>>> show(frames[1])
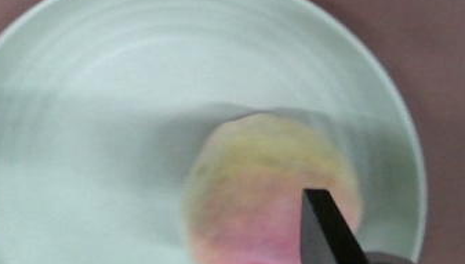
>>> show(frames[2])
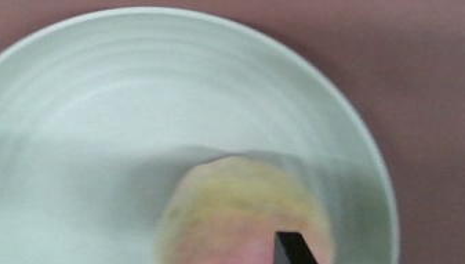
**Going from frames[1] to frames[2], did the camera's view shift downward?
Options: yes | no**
no

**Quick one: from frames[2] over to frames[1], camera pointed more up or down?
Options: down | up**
down

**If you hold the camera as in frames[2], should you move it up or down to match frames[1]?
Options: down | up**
down

